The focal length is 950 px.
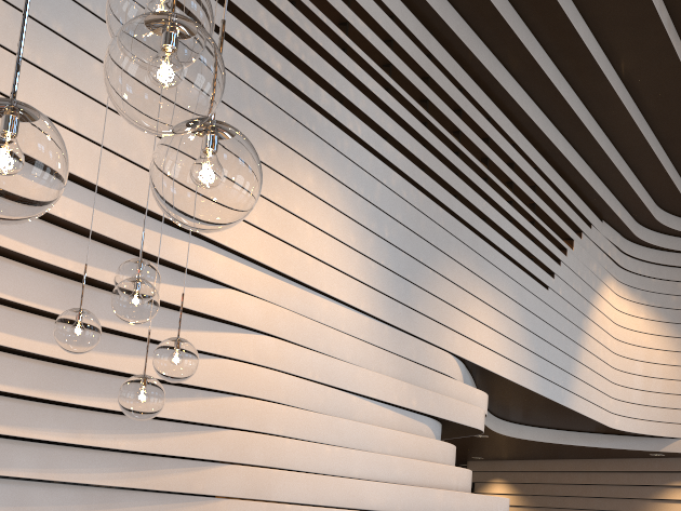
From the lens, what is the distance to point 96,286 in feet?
14.6

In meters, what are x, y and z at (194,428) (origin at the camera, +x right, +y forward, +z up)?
(-0.75, 4.82, -0.88)

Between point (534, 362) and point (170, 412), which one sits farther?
point (534, 362)

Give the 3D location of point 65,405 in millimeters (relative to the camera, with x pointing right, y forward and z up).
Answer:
(-1331, 4571, -725)

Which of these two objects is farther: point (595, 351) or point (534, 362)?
point (595, 351)

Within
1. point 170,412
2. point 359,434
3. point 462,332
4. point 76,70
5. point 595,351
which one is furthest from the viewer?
point 595,351

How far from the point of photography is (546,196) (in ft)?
31.3

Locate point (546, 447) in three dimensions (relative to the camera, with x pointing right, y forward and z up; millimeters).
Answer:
(2723, 12359, -2531)

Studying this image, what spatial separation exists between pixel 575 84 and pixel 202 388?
209 inches

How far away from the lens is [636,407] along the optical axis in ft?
37.5

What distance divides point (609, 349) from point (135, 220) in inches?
314

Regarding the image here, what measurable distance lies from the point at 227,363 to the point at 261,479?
65 cm

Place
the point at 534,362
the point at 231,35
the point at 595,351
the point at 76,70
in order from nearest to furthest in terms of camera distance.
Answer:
the point at 76,70 < the point at 231,35 < the point at 534,362 < the point at 595,351

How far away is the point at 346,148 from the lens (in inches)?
238

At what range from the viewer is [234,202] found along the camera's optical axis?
1.41 m

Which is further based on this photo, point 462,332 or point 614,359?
point 614,359

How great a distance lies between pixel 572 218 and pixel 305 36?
518 centimetres

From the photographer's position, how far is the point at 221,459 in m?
4.87

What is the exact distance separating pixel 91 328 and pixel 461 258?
4.47 metres

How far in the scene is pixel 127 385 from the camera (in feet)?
11.1

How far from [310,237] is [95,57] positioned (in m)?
1.78

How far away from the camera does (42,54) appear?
397cm

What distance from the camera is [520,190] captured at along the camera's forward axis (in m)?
8.94
